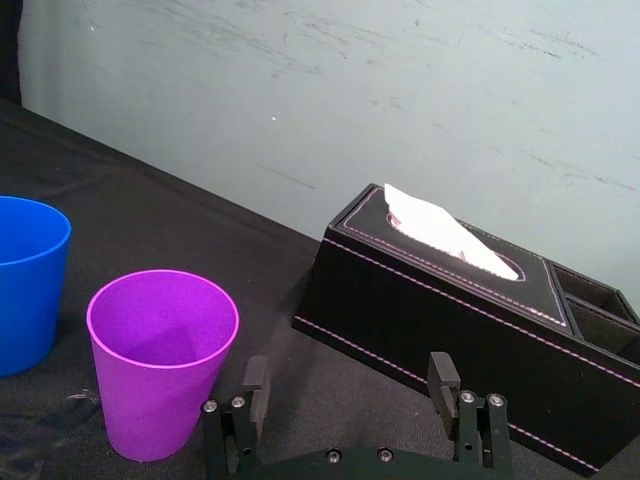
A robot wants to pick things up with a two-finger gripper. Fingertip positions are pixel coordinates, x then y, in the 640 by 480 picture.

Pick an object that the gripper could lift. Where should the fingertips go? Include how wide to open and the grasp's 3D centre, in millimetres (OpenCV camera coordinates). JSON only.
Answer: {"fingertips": [[59, 354], [249, 362]], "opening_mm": 86, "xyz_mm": [-78, 54, 189]}

